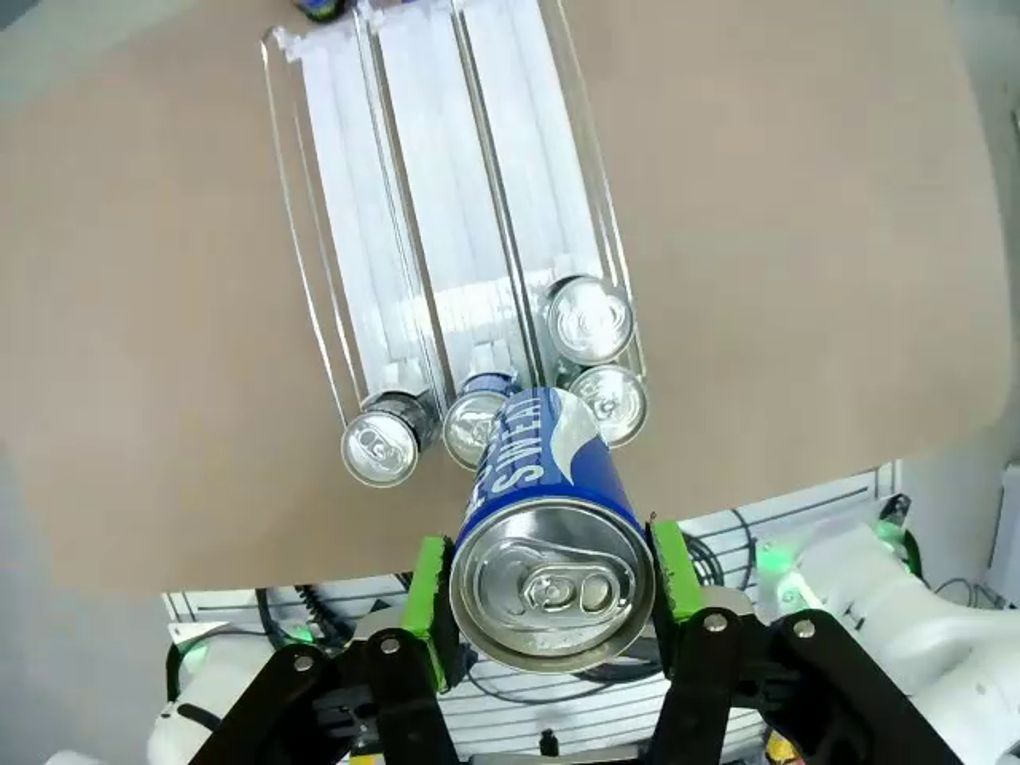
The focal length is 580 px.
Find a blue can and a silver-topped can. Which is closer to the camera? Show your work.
Blue can: pixel (553, 577), depth ≈ 13.1 cm
Silver-topped can: pixel (394, 426), depth ≈ 36.8 cm
Comparison: 13.1 < 36.8
Answer: blue can
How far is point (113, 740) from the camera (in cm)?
166.1
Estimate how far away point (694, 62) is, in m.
0.432
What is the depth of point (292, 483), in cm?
50.9
